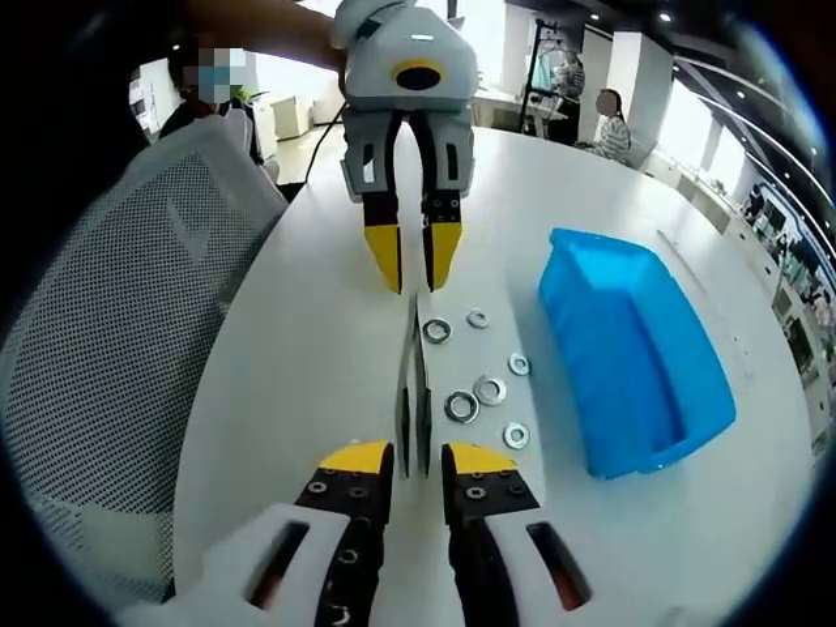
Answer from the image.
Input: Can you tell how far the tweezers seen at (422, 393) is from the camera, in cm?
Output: 15.1cm
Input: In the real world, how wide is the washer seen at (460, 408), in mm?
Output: 20mm
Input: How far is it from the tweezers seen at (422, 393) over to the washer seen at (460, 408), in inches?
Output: 0.9in
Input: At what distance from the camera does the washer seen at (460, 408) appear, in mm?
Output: 147mm
